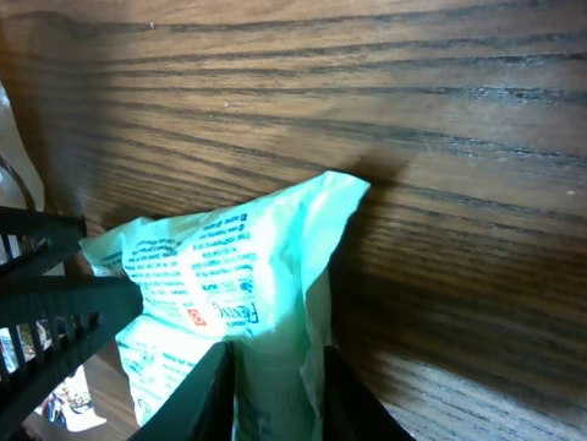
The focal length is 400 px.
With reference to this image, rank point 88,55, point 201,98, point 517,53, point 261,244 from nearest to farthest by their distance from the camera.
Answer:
point 517,53, point 261,244, point 201,98, point 88,55

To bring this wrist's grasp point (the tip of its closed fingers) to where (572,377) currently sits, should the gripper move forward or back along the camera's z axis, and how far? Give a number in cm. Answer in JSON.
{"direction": "back", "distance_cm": 1.8}

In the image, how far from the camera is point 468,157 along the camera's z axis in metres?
0.07

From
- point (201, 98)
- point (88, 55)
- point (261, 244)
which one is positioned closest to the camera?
point (261, 244)

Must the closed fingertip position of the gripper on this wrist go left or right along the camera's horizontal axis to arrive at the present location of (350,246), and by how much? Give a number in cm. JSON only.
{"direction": "right", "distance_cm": 1.7}

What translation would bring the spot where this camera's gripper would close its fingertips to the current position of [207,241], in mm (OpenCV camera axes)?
(-18, -29, 3)

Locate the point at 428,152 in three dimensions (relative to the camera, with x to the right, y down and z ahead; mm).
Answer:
(26, -13, 78)

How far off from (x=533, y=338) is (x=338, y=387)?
40 mm

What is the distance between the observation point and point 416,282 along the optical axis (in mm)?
88

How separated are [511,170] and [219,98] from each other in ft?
0.23

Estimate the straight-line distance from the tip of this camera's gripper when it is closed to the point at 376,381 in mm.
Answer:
28

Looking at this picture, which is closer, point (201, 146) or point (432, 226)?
point (432, 226)

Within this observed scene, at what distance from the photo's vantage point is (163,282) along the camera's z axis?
113 millimetres

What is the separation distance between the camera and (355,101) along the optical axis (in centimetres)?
8.3

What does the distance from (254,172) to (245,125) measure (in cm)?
1.2

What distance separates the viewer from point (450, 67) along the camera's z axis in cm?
7.1

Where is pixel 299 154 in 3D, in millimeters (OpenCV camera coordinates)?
(1, -16, 95)

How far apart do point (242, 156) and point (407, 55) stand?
0.05 meters

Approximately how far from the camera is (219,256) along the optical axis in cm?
9.4

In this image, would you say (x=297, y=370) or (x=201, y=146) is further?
(x=201, y=146)

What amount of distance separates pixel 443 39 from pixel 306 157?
3.7 centimetres

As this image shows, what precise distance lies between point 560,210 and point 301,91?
0.06 meters

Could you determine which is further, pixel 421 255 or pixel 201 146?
pixel 201 146

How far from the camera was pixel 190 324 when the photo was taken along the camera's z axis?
111 millimetres

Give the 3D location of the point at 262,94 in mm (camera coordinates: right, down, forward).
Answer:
(-8, -30, 95)

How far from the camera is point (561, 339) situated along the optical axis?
2.97 inches

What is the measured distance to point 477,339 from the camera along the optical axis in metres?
0.09
